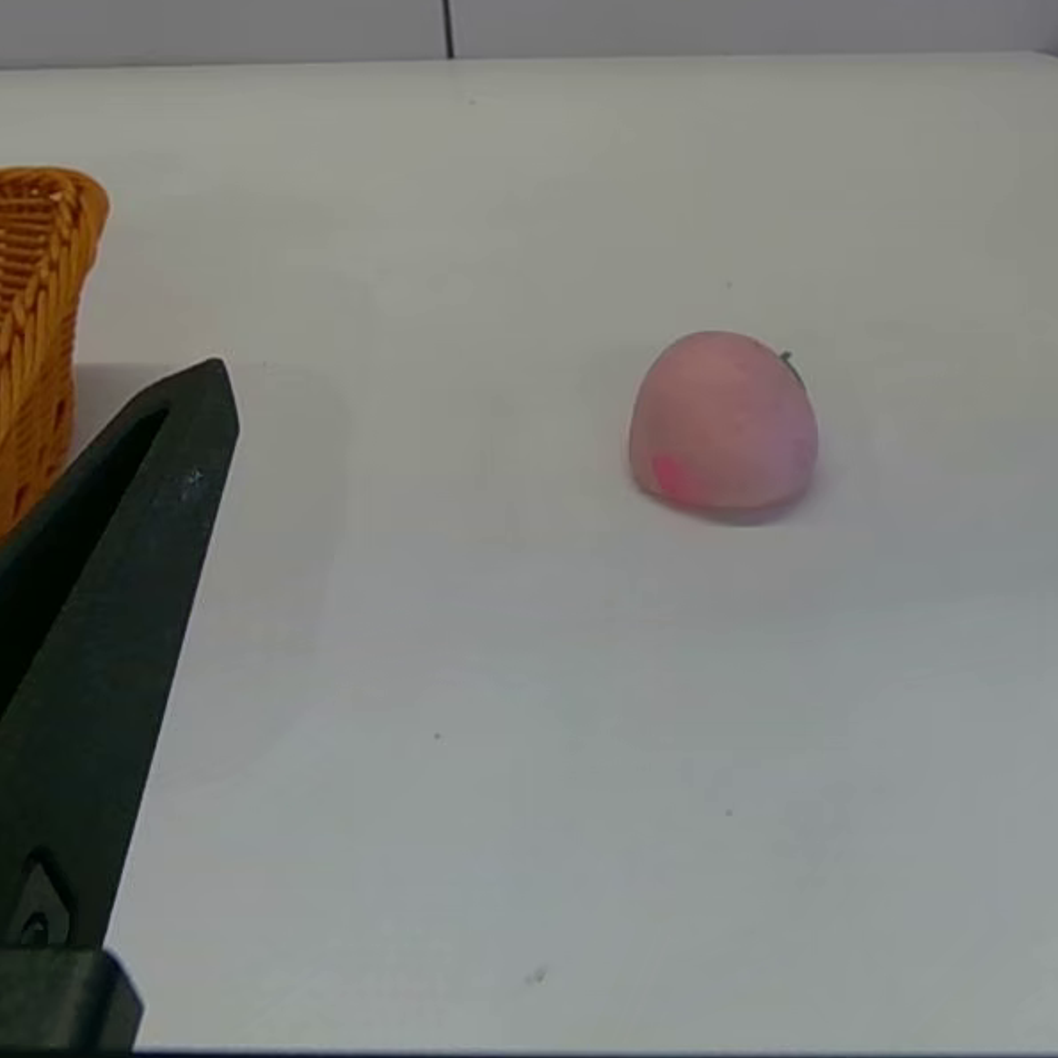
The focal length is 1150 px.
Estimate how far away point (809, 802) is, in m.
0.32
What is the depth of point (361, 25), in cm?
70.9
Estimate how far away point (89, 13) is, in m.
0.71
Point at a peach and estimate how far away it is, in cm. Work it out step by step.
Location: (722, 424)
Opposite edges: (633, 408), (818, 445)
Apparent size = √((818 − 633)² + (445 − 408)²) = 189 px
Physical size ≈ 6.4 cm
Depth = focal length × physical size ÷ apparent size = 1150 × 6.4 ÷ 189 = 38.9 cm
